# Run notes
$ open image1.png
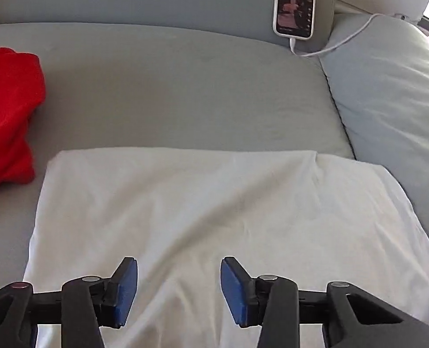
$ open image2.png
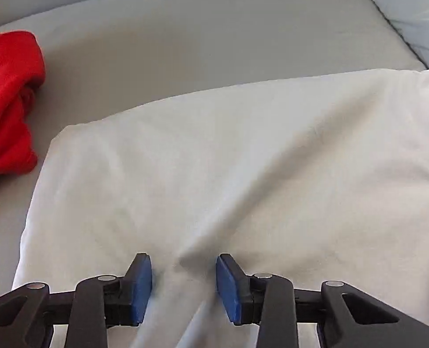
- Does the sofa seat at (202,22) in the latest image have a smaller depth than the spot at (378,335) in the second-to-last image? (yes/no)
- no
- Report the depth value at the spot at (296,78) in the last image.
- approx. 26.5 cm
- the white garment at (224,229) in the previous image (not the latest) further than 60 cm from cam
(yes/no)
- no
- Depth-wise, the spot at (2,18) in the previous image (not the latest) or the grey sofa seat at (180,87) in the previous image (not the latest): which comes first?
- the grey sofa seat at (180,87) in the previous image (not the latest)
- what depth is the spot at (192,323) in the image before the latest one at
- approx. 22.1 cm
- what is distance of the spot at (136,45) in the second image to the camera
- approx. 32.1 cm
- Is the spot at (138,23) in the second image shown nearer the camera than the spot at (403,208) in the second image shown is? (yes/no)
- no
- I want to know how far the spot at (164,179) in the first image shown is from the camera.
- approx. 31.6 cm
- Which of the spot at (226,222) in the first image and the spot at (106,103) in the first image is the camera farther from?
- the spot at (106,103) in the first image
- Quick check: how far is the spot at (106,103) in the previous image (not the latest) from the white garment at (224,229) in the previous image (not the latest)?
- approx. 21.5 cm
